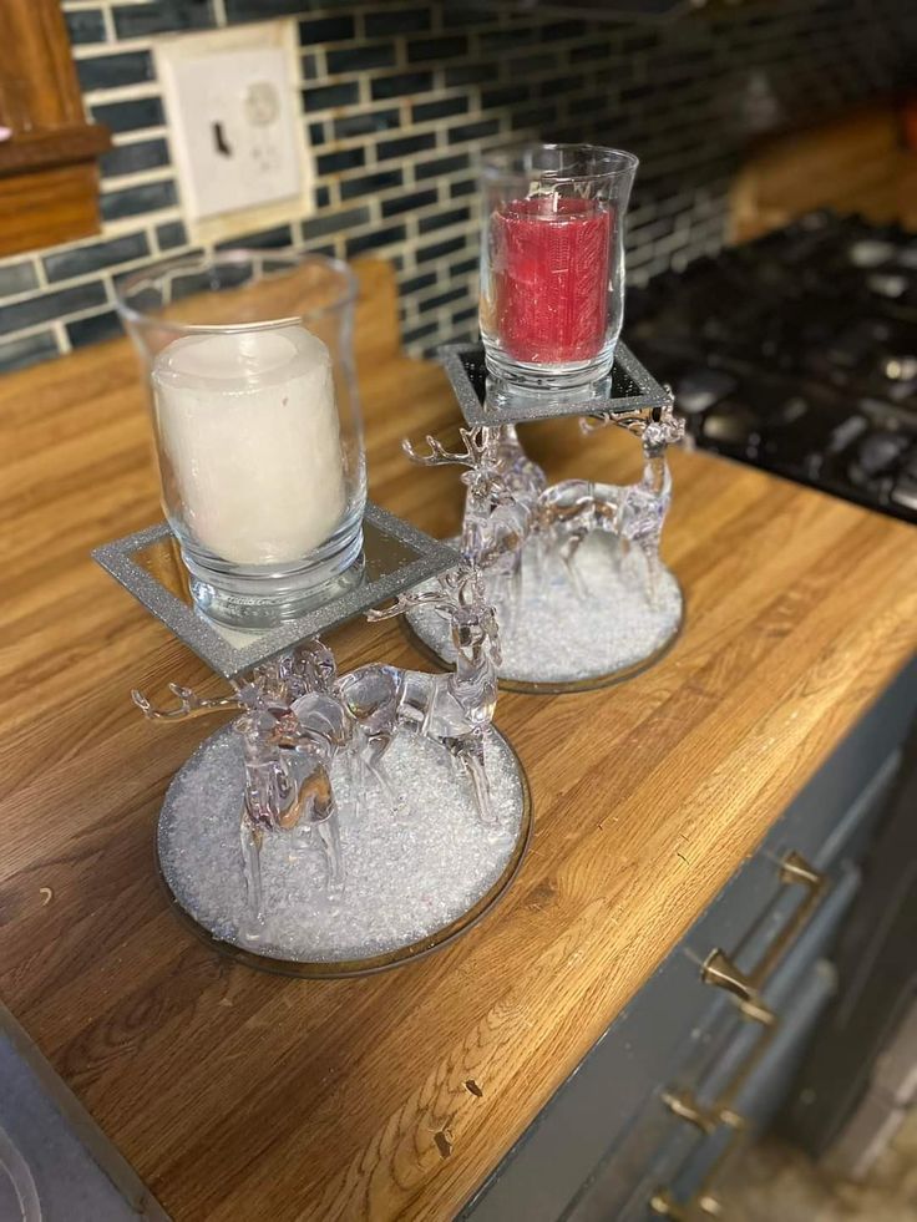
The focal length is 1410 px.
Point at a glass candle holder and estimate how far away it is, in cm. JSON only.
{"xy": [253, 426], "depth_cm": 50.6}
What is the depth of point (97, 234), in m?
0.888
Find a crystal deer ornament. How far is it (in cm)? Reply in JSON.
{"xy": [459, 689], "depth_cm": 58.3}
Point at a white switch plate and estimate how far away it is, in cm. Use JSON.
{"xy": [236, 121], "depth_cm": 92.8}
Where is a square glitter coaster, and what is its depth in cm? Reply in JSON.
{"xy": [249, 649], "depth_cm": 52.6}
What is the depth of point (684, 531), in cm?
81.5
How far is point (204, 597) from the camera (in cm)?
55.9
